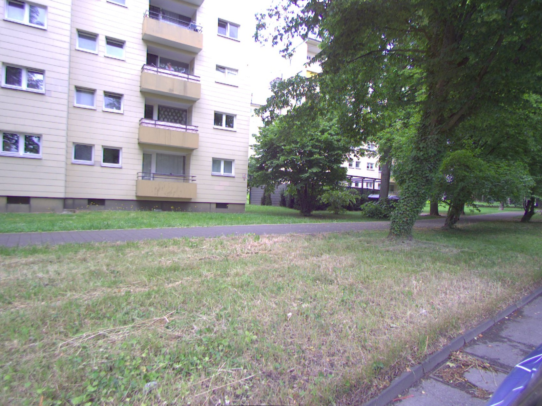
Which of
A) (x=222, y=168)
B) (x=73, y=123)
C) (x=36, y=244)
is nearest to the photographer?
(x=36, y=244)

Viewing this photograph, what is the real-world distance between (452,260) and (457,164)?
5006 mm

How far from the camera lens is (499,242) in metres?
9.99

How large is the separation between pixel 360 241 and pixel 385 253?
179 centimetres

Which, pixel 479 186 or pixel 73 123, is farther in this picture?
pixel 73 123

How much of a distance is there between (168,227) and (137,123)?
891 centimetres

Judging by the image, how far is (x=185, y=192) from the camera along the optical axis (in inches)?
700

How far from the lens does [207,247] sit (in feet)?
23.2

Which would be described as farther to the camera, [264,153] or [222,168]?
[222,168]

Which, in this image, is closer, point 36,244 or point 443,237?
point 36,244

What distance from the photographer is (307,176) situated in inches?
674

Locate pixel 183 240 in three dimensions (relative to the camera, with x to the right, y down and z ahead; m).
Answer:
(-2.11, 0.87, 8.04)

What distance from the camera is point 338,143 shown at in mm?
17080

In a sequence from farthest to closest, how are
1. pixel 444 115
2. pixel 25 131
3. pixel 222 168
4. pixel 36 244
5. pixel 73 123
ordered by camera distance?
pixel 222 168
pixel 73 123
pixel 25 131
pixel 444 115
pixel 36 244

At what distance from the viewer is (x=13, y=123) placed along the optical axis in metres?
13.2

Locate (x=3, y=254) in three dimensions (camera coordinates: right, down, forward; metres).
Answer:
(-4.44, 0.83, 5.41)

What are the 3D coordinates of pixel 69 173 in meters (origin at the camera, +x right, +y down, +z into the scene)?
(-9.63, -1.36, 15.63)

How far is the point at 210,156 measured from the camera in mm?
19219

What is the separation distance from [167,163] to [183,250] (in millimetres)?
13511

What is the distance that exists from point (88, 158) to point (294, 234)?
11857mm

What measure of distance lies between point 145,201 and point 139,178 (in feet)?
3.89

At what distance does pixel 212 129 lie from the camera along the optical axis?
19236 mm

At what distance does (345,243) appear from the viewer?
8.33 meters
